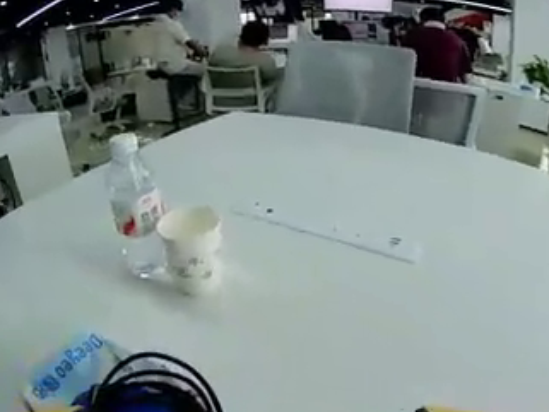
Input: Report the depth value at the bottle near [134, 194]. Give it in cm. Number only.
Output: 39
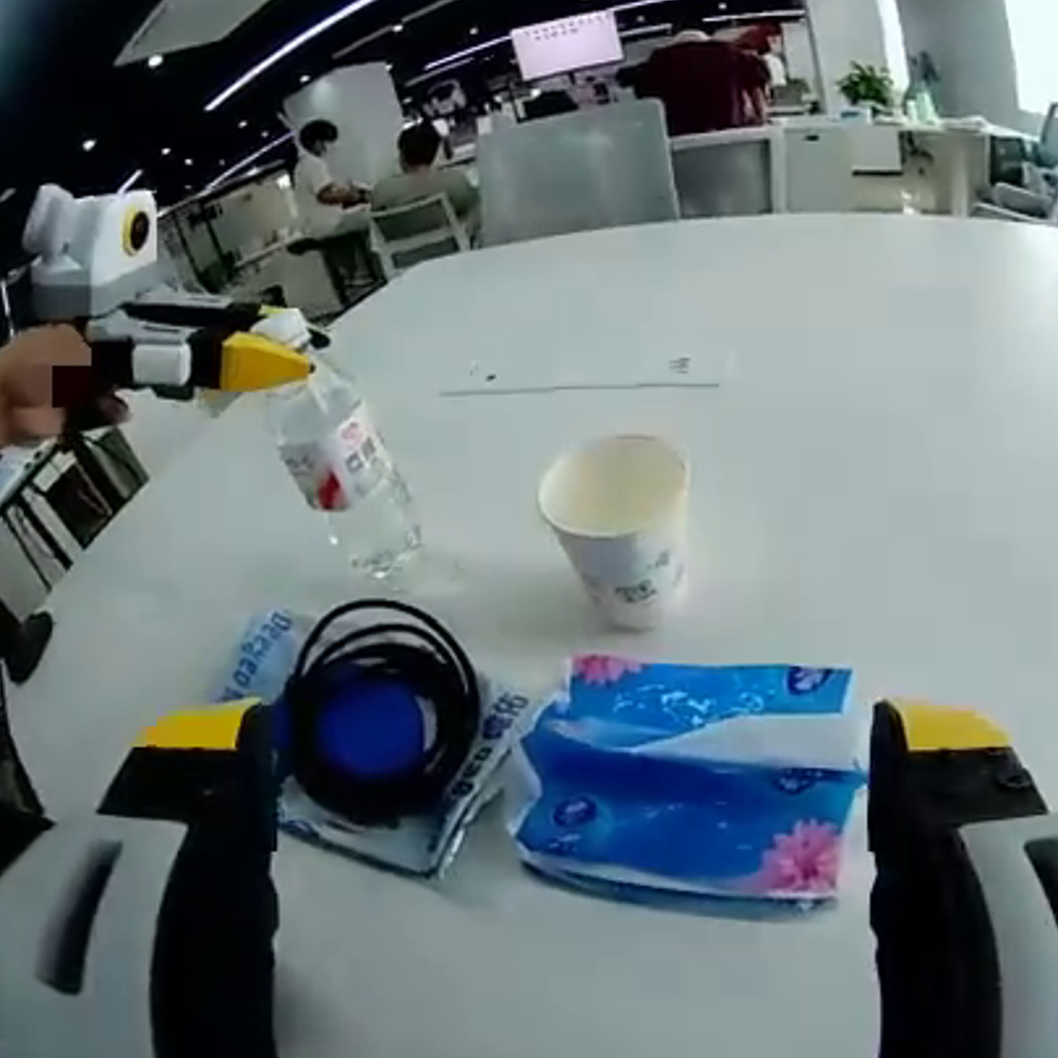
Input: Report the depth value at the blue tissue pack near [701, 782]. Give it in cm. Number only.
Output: 18
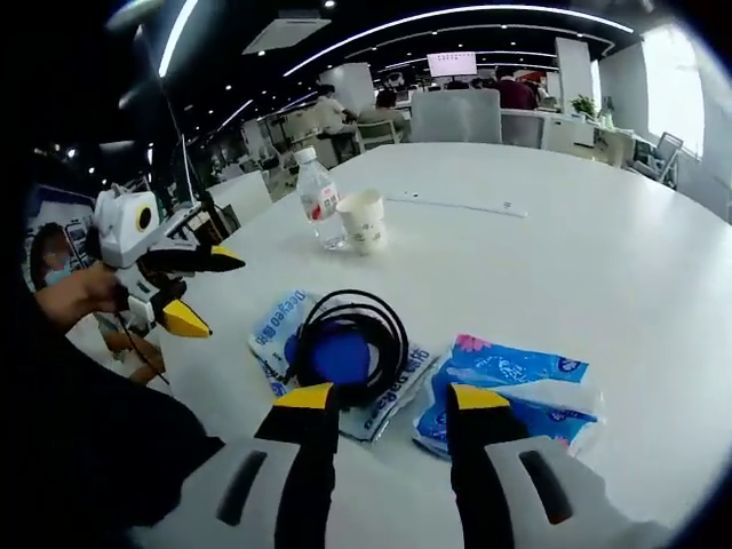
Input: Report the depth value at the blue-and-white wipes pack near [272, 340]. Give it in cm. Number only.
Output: 28
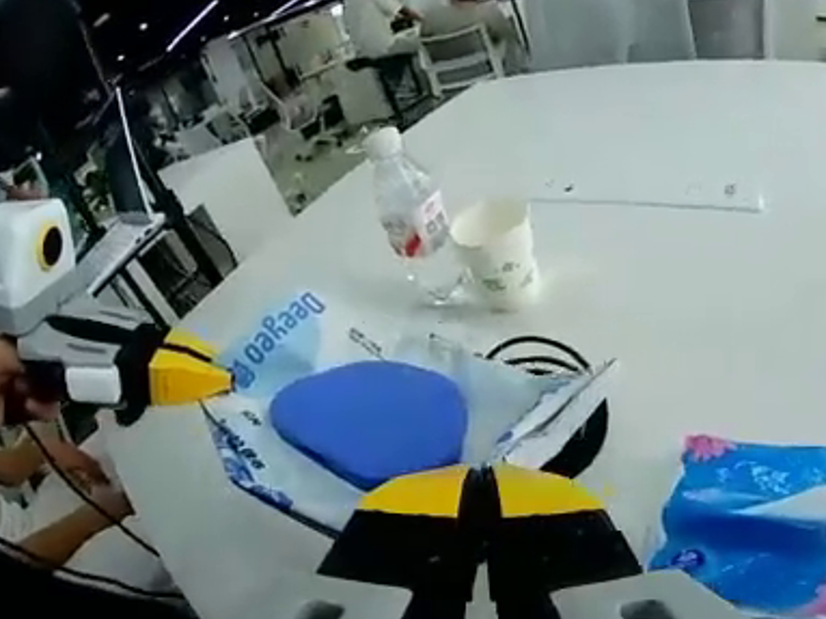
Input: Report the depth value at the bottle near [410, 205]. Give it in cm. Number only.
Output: 40
